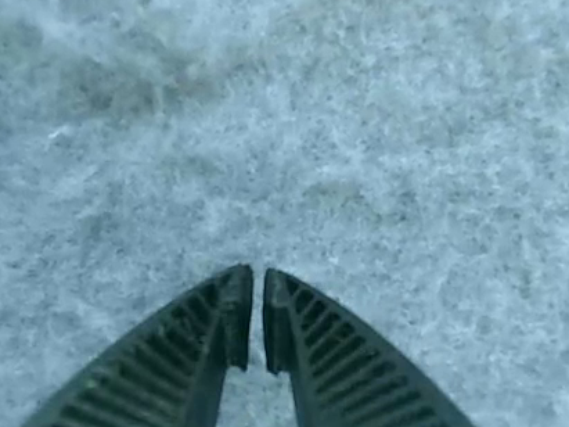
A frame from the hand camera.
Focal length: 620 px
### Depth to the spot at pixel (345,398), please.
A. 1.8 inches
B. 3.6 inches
B

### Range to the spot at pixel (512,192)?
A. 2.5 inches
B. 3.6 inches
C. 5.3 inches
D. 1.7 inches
C

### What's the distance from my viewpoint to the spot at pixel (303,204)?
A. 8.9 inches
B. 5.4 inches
B

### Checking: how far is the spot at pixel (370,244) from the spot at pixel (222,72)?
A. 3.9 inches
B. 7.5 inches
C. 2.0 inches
C

